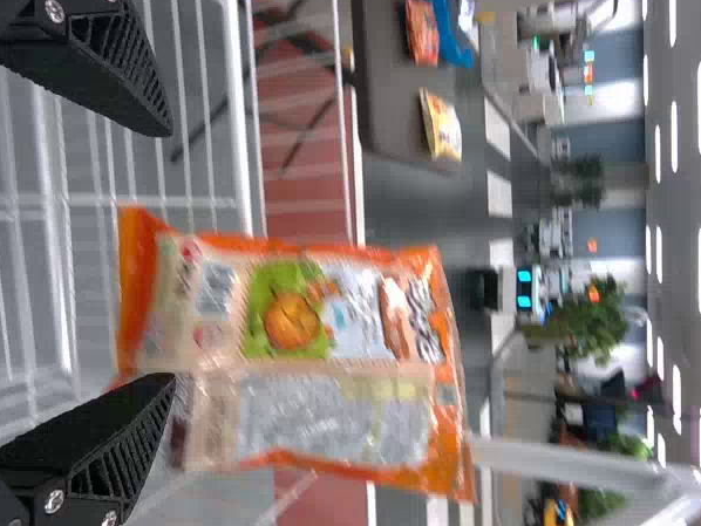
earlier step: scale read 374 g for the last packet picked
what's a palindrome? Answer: It's a word or phrase that reads the same forwards and backwards, like "level".
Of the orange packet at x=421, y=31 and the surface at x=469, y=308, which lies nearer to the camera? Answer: The orange packet at x=421, y=31.
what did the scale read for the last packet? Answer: 374 g
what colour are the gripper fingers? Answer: black
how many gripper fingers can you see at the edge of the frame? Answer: two
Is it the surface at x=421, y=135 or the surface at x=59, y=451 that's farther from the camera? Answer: The surface at x=421, y=135.
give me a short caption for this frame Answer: Gripper by a snack packet and wire basket
